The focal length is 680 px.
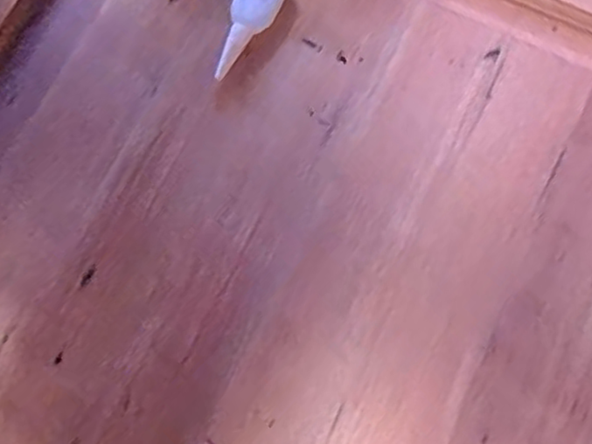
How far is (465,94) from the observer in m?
0.521

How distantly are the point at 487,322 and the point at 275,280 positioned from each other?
154mm

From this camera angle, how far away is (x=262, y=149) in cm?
51.3

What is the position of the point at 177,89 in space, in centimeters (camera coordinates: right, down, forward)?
(-9.2, -10.2, 51.9)

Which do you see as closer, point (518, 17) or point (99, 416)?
point (99, 416)

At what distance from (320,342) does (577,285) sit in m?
0.190

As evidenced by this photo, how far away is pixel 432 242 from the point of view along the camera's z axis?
1.639 ft

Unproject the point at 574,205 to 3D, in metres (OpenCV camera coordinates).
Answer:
(0.206, -0.012, 0.500)

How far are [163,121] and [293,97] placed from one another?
0.101m

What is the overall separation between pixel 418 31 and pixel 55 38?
28.7 centimetres

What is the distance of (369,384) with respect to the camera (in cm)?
47.6

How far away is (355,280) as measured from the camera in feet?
1.614

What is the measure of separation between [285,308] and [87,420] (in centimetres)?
15.3

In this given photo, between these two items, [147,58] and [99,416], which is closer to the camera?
[99,416]

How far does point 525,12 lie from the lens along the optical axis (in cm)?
53.8

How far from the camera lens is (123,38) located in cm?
52.9

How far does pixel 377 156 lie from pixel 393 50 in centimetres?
8.8

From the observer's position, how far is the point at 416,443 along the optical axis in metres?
0.469

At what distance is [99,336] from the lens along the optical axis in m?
0.483

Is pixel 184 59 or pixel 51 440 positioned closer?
pixel 51 440

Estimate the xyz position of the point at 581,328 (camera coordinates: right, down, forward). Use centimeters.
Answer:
(20.3, 7.5, 48.6)
